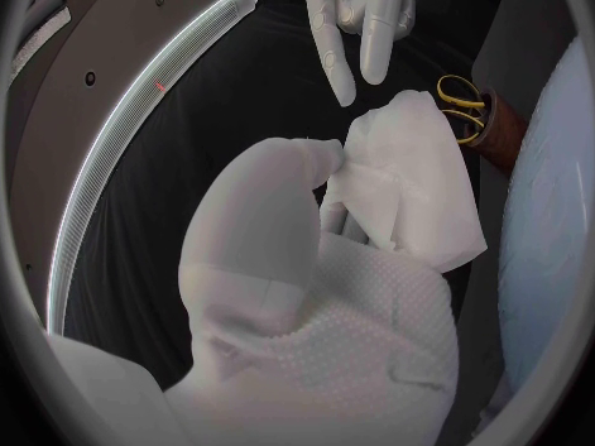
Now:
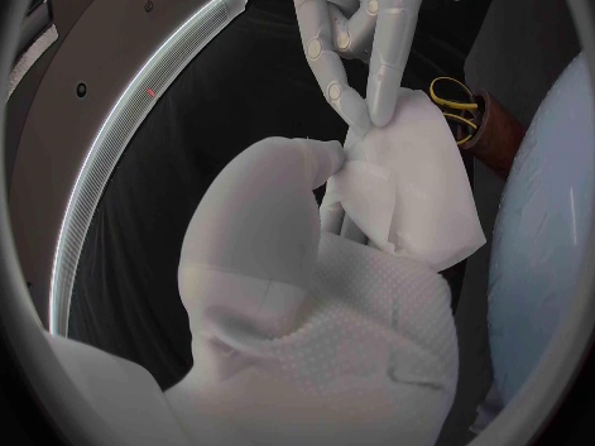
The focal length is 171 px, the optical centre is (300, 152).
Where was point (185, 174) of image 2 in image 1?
[190, 167]
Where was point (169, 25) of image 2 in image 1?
[180, 21]
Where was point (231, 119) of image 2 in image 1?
[238, 115]
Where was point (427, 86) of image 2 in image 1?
[434, 86]
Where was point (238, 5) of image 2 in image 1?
[248, 4]
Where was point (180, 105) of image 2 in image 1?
[187, 99]
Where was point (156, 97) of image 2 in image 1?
[164, 91]
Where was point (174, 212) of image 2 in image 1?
[178, 204]
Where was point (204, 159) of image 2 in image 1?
[209, 153]
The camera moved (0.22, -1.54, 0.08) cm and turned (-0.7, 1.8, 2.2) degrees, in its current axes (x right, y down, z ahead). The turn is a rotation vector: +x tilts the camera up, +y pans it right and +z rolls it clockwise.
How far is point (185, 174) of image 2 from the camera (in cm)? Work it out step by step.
Same point in image 1: (190, 167)
Lens distortion: too large to triangulate
Depth by eye ≈ 72.7 cm
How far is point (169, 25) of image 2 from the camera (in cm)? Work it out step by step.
Same point in image 1: (180, 21)
Lens distortion: too large to triangulate
Depth by eye ≈ 90.3 cm
